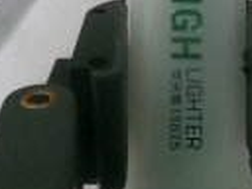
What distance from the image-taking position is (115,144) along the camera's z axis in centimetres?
8.3

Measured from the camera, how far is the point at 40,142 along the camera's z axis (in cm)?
6.5

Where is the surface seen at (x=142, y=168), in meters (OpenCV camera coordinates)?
(0.004, 0.017, 0.099)

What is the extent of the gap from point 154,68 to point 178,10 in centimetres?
1.4

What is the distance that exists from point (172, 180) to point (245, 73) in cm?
2.9

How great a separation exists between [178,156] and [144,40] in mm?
28

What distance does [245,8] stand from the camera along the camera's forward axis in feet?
0.325

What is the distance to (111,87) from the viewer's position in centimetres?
7.9

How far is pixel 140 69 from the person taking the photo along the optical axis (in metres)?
0.099

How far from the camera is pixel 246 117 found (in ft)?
0.319

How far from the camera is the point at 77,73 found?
0.265 ft

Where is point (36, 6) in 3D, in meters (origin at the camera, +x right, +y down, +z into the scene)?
(-0.043, -0.043, 0.210)

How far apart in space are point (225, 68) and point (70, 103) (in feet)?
0.128

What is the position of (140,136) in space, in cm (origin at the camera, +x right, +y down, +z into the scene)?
(0.4, 1.0, 9.9)

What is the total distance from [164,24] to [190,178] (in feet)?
0.115

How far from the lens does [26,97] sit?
77 millimetres

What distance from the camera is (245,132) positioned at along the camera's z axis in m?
0.098
